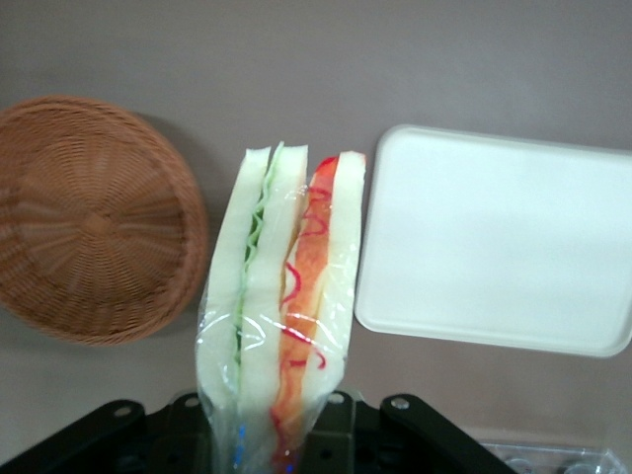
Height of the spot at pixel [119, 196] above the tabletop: 2cm
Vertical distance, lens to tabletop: 48cm
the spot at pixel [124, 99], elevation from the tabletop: 0cm
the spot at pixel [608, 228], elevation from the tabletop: 0cm
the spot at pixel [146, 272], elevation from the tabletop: 2cm
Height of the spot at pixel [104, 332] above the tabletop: 5cm
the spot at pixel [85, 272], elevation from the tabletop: 2cm
